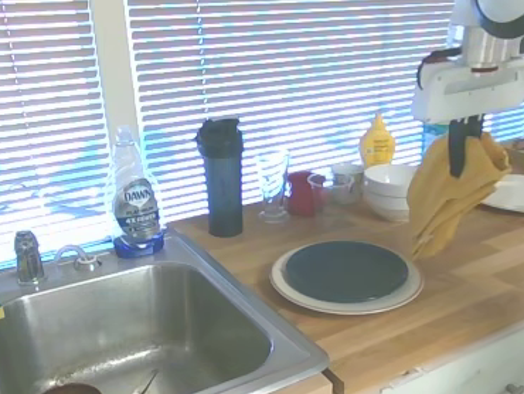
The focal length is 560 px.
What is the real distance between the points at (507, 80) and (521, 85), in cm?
3.4
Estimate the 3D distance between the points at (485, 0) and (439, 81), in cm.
13.7
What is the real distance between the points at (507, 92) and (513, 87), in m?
0.01
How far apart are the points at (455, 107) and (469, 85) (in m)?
0.04
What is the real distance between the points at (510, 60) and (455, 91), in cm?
9.3
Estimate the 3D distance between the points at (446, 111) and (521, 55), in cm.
13.7
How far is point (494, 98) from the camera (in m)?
0.82
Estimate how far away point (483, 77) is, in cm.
80.0
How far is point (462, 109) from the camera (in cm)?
80.4
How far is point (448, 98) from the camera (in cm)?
78.3
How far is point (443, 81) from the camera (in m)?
0.77
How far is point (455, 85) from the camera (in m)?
0.78
